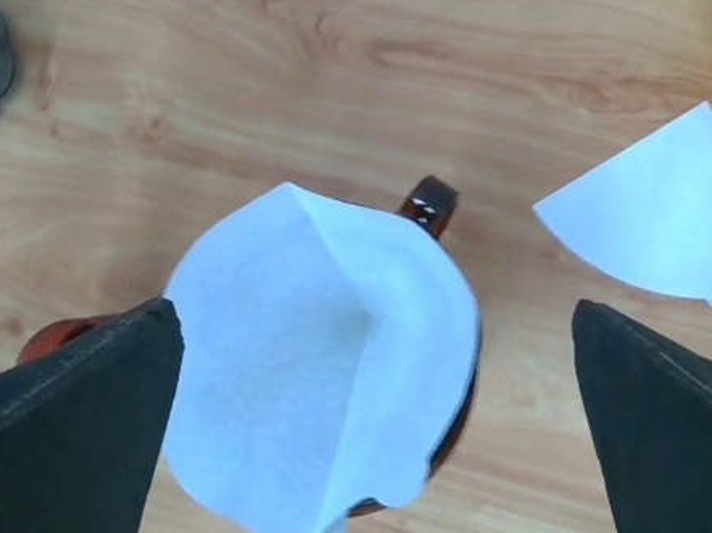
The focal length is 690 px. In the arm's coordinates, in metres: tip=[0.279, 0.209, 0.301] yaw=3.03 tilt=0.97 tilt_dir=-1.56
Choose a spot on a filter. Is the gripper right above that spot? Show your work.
Filter: at (319, 351)
Spot straight below the gripper: (397, 309)
Offset right in the image ≈ -0.024 m
Offset up in the image ≈ -0.013 m
Image right, in the arm's axes = (cos(yaw), sin(yaw)) = (cos(3.03), sin(3.03)) = (-0.994, 0.111)
Image up, in the arm's axes = (-sin(yaw), cos(yaw)) = (-0.111, -0.994)
Move = offset right × image right + offset up × image up = -0.024 × (-0.994, 0.111) + (-0.013) × (-0.111, -0.994) = (0.025, 0.010) m
New position = tip + move = (0.279, 0.209) + (0.025, 0.010) = (0.304, 0.219) m
Length of the move = √(0.025² + 0.010²) = 0.027 m
Lined up (within 0.02 m)? 0.027 ≥ 0.02, so no
